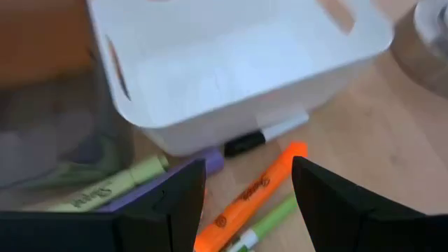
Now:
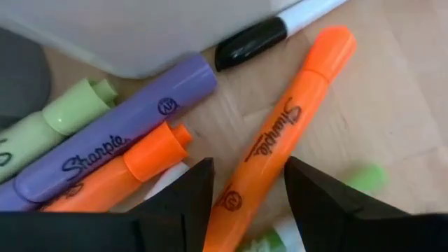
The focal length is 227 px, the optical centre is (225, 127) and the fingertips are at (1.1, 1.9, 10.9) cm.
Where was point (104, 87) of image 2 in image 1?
[164, 159]
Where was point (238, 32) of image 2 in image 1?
[238, 138]
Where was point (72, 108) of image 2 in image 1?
[146, 169]
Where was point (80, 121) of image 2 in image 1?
[148, 177]
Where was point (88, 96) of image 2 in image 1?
[156, 163]
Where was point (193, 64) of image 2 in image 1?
[212, 153]
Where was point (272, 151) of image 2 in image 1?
[250, 199]
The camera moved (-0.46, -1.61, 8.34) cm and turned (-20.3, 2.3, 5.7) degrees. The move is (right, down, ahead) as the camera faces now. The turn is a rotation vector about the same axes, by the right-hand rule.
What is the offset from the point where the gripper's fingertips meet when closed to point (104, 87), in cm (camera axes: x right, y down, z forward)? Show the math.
Match in image 1: (164, 159)
Lens distortion: small
Without the rotation = (164, 159) rotated by (20.3, -2.3, -5.7) degrees = (153, 84)
Parallax in x = 153 - 104 = 49 px
Pixels from centre = 153 - 225 = -72 px
Depth = (focal length * move right - pixels from centre * move ahead) / parallax = (227 * (-0.46) - (-72) * 8.34) / 49 = (-104.42 - (-600.48)) / 49 = 496.06 / 49 = 10.1 cm
Right of the camera = (x - centre x) * depth / focal length = (104 - 225) * 10.1 / 227 = -5.4 cm
Down from the camera = (y - centre y) * depth / focal length = (87 - 127) * 10.1 / 227 = -1.8 cm
From the fingertips = (right, down, depth) - fingertips = (-5.4, -1.8, 10.1) - (1.1, 1.9, 10.9) = (-6.5, -3.7, -0.8) cm
Would the fingertips close on that exact spot? no
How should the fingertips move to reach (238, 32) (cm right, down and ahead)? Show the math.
Match in image 1: (238, 138)
Lens distortion: small
Without the rotation = (238, 138) rotated by (20.3, -2.3, -5.7) degrees = (226, 55)
Parallax in y = 55 - 32 = 23 px
Pixels from centre = 55 - 127 = -72 px
Depth = (focal length * move down - pixels from centre * move ahead) / parallax = (227 * (-1.61) - (-72) * 8.34) / 23 = (-365.47 - (-600.48)) / 23 = 235.01 / 23 = 10.2 cm
Right of the camera = (x - centre x) * depth / focal length = (238 - 225) * 10.2 / 227 = 0.6 cm
Down from the camera = (y - centre y) * depth / focal length = (32 - 127) * 10.2 / 227 = -4.3 cm
From the fingertips = (right, down, depth) - fingertips = (0.6, -4.3, 10.2) - (1.1, 1.9, 10.9) = (-0.5, -6.2, -0.7) cm
Would the fingertips close on that exact spot? no
